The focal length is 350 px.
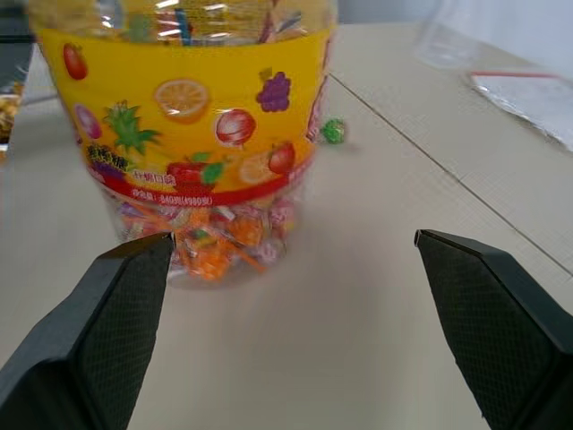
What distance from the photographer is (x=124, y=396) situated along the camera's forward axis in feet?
0.226

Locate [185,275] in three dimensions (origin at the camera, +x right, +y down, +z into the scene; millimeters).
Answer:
(-57, 36, 210)

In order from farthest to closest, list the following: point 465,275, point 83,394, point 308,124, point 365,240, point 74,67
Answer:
point 365,240, point 308,124, point 74,67, point 465,275, point 83,394

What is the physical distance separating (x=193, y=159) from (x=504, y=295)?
106mm

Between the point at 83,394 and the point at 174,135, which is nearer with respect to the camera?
the point at 83,394

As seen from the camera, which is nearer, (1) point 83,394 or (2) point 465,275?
(1) point 83,394

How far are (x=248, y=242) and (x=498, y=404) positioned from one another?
0.464 feet

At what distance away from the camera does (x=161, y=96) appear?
114 millimetres

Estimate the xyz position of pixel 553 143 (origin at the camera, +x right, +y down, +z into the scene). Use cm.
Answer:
(29.3, -7.7, 37.7)

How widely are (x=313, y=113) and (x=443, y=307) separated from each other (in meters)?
0.100

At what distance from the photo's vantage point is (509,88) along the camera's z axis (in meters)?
0.486

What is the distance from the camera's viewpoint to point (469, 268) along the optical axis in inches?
3.01

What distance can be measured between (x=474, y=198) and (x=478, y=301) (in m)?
0.260

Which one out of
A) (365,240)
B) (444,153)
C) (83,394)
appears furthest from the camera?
(444,153)

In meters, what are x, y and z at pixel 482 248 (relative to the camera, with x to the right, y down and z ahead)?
(0.044, 0.007, 0.077)

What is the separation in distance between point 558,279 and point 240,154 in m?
0.238

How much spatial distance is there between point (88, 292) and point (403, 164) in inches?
12.03

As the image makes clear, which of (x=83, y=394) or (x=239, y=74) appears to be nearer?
(x=83, y=394)

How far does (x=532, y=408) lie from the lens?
6.0 cm

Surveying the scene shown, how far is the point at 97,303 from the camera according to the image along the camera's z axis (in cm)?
6.2

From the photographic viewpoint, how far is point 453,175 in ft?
1.055

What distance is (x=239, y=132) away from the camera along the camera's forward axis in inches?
5.09

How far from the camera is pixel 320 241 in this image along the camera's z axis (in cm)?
24.1
